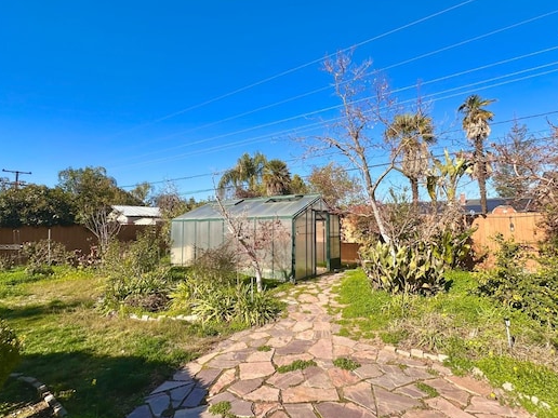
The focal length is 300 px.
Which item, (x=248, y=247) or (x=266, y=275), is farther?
(x=266, y=275)

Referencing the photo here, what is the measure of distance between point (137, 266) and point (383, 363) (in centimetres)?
629

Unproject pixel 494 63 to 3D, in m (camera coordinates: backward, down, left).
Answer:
(-8.46, -4.34, -6.42)

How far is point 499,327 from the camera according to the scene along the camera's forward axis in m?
4.02

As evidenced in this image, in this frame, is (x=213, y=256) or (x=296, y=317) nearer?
(x=296, y=317)

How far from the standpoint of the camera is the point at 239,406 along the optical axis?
301 centimetres

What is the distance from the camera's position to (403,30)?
337 inches

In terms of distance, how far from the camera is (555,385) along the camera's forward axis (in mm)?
2718

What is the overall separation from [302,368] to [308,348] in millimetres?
628

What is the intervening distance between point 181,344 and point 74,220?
1297 cm

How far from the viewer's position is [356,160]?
8067 millimetres

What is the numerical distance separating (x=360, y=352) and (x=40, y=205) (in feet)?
48.8

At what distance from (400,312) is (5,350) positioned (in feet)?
16.3

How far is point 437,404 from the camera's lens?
2783 mm

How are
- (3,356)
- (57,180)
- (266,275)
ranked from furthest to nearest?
(57,180), (266,275), (3,356)

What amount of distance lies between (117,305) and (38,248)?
8.09 metres

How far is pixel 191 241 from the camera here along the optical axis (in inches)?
480

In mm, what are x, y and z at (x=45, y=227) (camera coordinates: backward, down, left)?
(-13628, 760, 9647)

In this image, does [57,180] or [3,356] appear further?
[57,180]

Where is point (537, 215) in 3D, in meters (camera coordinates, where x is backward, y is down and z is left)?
(-7.78, 0.18, -7.14)

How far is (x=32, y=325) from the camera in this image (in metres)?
5.86

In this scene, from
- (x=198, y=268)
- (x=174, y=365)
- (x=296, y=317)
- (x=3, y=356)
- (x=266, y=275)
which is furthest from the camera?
(x=266, y=275)

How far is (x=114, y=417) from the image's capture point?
9.72 feet
